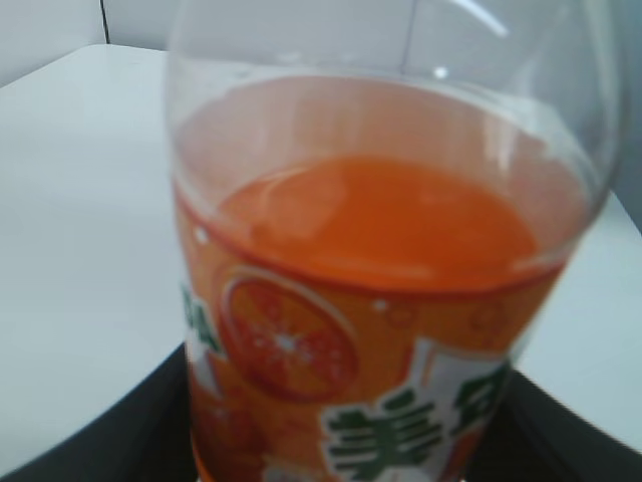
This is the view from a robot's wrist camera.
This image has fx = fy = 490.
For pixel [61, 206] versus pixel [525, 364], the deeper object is pixel [61, 206].
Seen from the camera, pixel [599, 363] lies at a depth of 25.5cm.
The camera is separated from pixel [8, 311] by 25.7cm.
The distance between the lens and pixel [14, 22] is 52.4cm.
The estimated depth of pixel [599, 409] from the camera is 23.2cm.
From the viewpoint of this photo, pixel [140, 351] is 24.1cm away.
